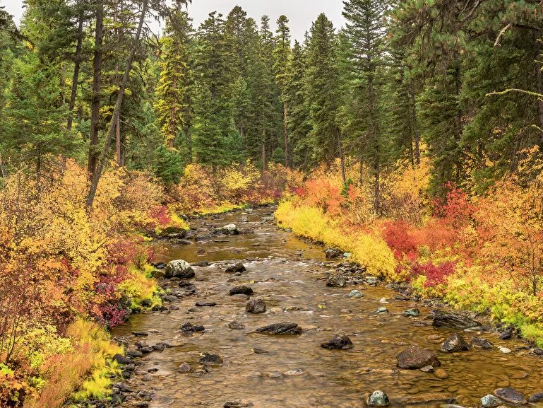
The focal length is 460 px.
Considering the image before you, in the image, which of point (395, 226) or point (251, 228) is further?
point (251, 228)

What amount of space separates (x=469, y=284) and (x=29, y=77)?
31.9 metres

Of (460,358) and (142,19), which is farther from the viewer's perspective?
(142,19)

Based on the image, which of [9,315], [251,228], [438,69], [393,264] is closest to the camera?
[9,315]

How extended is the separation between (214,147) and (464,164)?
3144 cm

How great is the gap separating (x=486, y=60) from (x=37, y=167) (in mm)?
23502

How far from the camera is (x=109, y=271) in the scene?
15.1m

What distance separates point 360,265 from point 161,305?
28.9 ft

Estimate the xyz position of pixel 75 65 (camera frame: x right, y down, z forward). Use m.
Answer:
(-10.66, -7.59, 26.23)

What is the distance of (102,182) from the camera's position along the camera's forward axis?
2335 centimetres

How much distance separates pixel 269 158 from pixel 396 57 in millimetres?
40952

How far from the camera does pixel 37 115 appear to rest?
25.9 metres

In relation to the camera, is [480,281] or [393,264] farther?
[393,264]

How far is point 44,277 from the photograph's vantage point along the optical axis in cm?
1160

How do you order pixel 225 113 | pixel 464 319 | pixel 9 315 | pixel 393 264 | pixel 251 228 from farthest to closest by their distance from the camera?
1. pixel 225 113
2. pixel 251 228
3. pixel 393 264
4. pixel 464 319
5. pixel 9 315

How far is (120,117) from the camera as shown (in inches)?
946

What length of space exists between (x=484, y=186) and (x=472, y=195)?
96 centimetres

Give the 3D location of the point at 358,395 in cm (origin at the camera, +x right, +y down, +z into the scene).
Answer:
(162, 355, 836)

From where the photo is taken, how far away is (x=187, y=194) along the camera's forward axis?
140ft

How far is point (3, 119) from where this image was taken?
134 feet

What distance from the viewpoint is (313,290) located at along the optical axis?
1651 cm

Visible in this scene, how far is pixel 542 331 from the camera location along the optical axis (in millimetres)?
10108

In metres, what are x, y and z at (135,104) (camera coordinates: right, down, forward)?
(-6.95, -5.14, 24.46)
